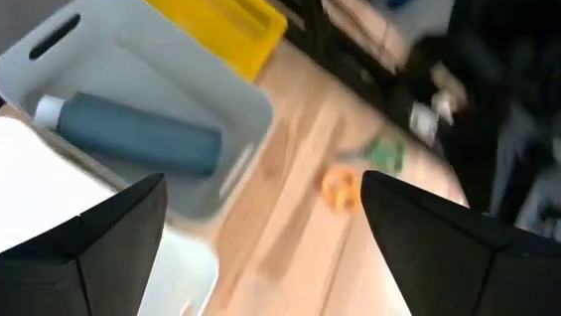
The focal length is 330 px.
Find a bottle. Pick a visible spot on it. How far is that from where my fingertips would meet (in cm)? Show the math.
Where the fingertips would meet: pixel (271, 192), depth ≈ 10.9 cm
Bottle: pixel (109, 128), depth ≈ 26.7 cm
Ahead = object depth − fingertip depth = 26.7 − 10.9 = 15.8 cm
Right of the fingertips ≈ -11.8 cm
Down from the fingertips ≈ -2.6 cm
Straight-line distance = √(ahead² + right² + down²) = √(15.8² + (-11.8)² + (-2.6)²) = 19.9 cm
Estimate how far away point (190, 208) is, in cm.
31.6
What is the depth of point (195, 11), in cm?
38.7
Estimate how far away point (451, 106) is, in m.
0.258
